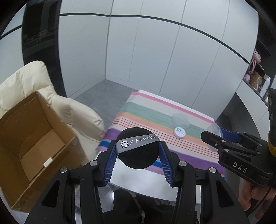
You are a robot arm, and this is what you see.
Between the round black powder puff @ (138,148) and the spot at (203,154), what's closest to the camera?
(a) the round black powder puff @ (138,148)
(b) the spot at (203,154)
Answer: (a)
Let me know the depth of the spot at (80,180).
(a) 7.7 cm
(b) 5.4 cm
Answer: (b)
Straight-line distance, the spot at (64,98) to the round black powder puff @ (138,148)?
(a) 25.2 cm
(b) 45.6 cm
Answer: (b)
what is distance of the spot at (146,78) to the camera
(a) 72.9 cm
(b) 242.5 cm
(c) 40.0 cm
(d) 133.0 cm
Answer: (d)
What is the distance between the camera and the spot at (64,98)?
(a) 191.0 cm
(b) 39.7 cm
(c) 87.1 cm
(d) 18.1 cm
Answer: (b)
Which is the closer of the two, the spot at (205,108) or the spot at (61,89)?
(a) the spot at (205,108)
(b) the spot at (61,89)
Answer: (b)
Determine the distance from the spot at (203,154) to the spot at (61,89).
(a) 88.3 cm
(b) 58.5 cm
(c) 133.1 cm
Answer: (c)
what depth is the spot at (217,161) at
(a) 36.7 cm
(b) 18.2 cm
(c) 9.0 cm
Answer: (a)
